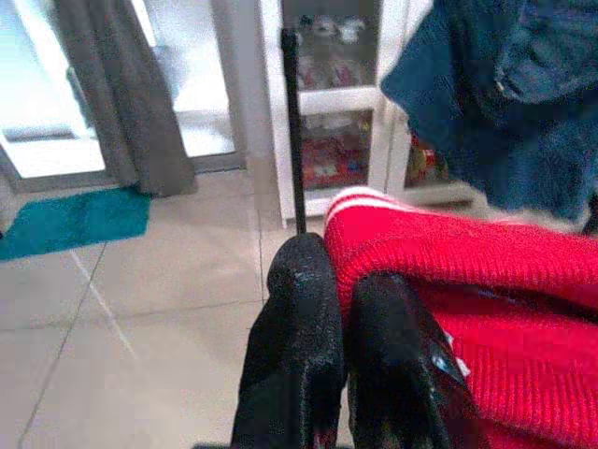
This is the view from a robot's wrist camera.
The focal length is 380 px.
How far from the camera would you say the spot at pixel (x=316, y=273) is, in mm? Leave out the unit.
69

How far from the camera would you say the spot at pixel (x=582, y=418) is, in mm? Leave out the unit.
70

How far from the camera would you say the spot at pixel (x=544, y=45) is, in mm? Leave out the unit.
584

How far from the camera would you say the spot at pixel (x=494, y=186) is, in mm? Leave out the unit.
740

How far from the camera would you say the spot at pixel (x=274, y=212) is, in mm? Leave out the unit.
1245

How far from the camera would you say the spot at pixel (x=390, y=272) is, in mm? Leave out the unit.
72

